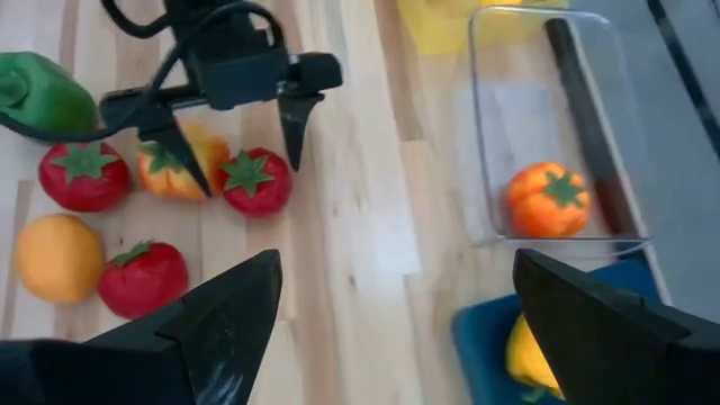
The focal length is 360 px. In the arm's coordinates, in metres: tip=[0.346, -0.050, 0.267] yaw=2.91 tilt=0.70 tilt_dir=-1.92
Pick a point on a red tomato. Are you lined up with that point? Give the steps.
Red tomato: pixel (143, 281)
Going straight down, the gripper lands at: (349, 314)
Offset right in the image ≈ -0.171 m
Offset up in the image ≈ 0.020 m
Image right, in the arm's axes = (cos(yaw), sin(yaw)) = (cos(2.91), sin(2.91)) = (-0.973, 0.230)
Image up, in the arm's axes = (-sin(yaw), cos(yaw)) = (-0.230, -0.973)
Move = offset right × image right + offset up × image up = -0.171 × (-0.973, 0.230) + 0.020 × (-0.230, -0.973) = (0.162, -0.059) m
Target = tip + move = (0.346, -0.050) + (0.162, -0.059) = (0.508, -0.109) m
Length of the move = √(0.162² + (-0.059)²) = 0.172 m
Lined up (within 0.02 m)? 0.172 ≥ 0.02, so no
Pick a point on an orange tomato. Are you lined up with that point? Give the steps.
Orange tomato: pixel (548, 197)
Going straight down, the gripper lands at: (349, 314)
Offset right in the image ≈ 0.186 m
Offset up in the image ≈ 0.104 m
Image right, in the arm's axes = (cos(yaw), sin(yaw)) = (cos(2.91), sin(2.91)) = (-0.973, 0.230)
Image up, in the arm's axes = (-sin(yaw), cos(yaw)) = (-0.230, -0.973)
Move = offset right × image right + offset up × image up = 0.186 × (-0.973, 0.230) + 0.104 × (-0.230, -0.973) = (-0.205, -0.058) m
Target = tip + move = (0.346, -0.050) + (-0.205, -0.058) = (0.141, -0.108) m
Length of the move = √((-0.205)² + (-0.058)²) = 0.213 m
Lined up (within 0.02 m)? 0.213 ≥ 0.02, so no
